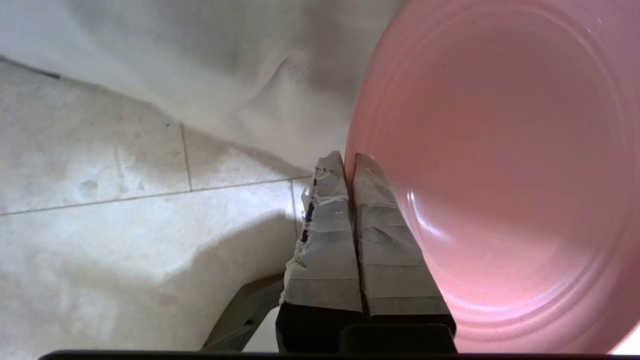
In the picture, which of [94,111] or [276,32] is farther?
[94,111]

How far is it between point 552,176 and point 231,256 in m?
0.556

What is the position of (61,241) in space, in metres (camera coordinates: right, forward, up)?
(-0.442, 0.550, -0.097)

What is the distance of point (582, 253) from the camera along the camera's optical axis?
18.2 centimetres

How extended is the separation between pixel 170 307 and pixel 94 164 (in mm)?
290

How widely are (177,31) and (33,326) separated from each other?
2.242 feet

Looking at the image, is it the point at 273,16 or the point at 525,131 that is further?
the point at 525,131

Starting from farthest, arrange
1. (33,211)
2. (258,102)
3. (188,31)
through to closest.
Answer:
(33,211), (258,102), (188,31)

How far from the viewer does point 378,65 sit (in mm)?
135

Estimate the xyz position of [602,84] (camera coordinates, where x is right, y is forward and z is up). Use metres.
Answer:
(0.144, 0.165, 0.051)

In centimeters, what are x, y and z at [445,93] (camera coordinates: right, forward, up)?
(5.9, 15.5, 4.3)

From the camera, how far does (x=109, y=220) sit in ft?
1.850

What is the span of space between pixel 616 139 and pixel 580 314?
0.314ft

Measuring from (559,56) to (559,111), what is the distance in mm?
27

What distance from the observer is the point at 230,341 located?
1.365ft

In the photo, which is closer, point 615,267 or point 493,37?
point 493,37

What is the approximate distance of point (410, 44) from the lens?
138 millimetres

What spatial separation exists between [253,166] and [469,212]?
487mm

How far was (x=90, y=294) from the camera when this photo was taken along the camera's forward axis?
57.3 cm

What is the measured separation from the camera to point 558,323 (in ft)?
0.564

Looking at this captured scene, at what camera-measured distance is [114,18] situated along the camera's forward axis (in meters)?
0.128

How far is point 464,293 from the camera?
174 mm

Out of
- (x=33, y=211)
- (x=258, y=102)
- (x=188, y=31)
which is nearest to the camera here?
(x=188, y=31)
